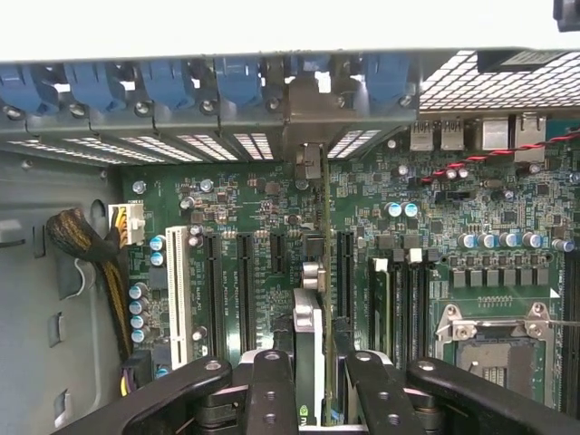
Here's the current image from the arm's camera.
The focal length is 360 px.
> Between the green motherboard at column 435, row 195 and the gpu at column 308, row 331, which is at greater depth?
The green motherboard
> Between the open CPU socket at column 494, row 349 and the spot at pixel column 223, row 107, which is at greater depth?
The open CPU socket at column 494, row 349
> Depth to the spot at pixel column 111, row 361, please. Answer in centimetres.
21.4 centimetres
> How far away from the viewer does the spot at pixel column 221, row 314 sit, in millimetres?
223 millimetres
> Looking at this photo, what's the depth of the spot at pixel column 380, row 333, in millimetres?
221 millimetres
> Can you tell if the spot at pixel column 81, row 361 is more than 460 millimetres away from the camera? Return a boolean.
False
